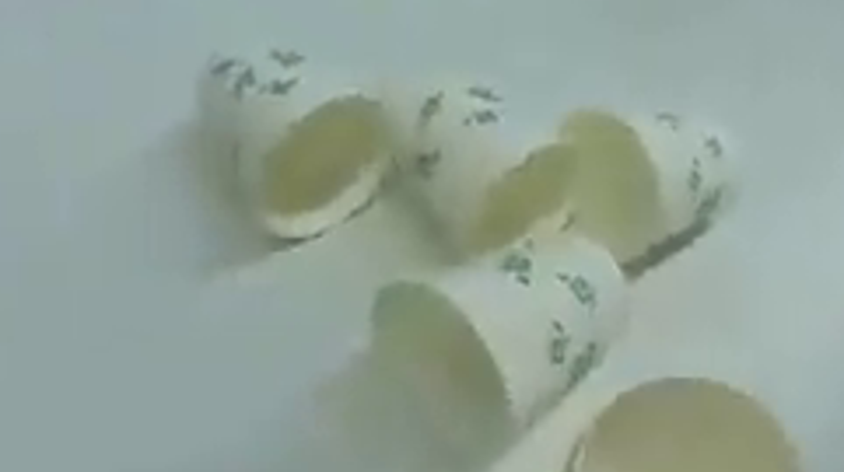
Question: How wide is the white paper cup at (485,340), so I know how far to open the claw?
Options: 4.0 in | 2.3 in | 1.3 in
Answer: 2.3 in

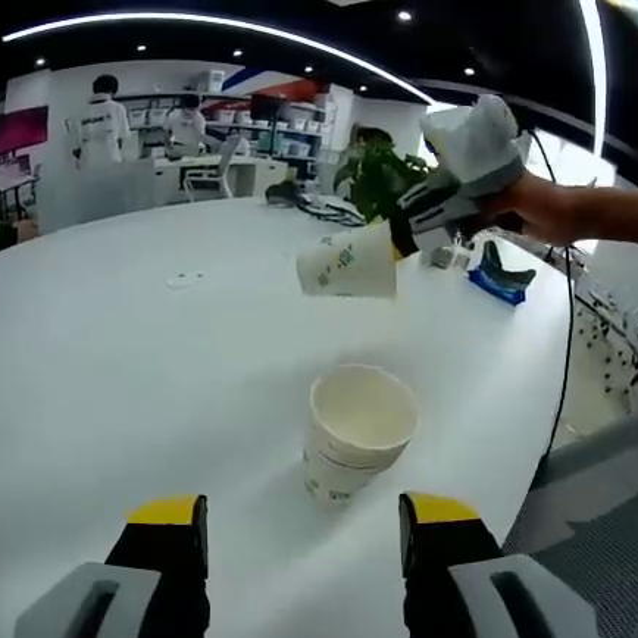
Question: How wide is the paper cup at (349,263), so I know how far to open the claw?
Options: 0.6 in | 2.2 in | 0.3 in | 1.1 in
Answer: 2.2 in

